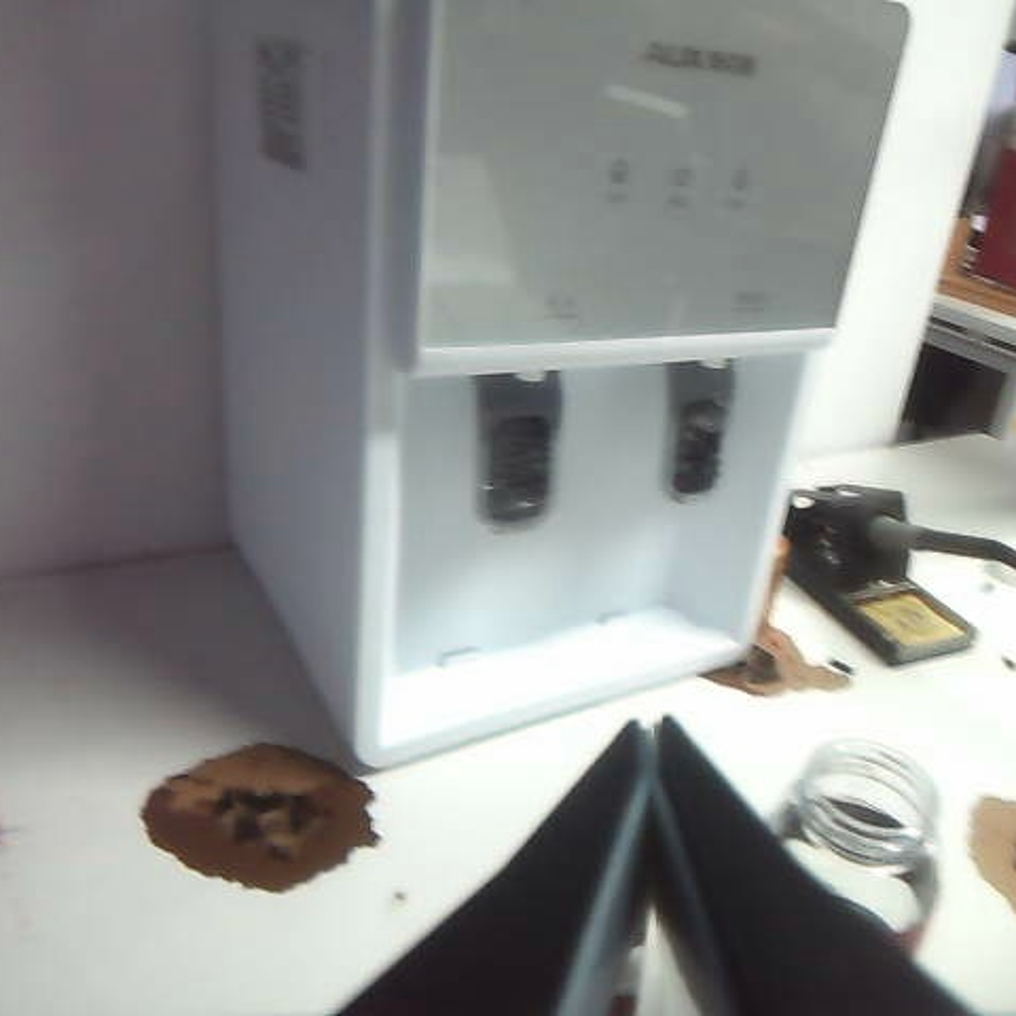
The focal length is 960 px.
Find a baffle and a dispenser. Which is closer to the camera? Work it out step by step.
Baffle: pixel (517, 445), depth ≈ 41.3 cm
Dispenser: pixel (589, 193), depth ≈ 36.3 cm
Comparison: 36.3 < 41.3
Closer to the camera: dispenser
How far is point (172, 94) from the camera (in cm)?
48.7
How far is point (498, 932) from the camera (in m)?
0.065
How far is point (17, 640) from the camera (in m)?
0.504
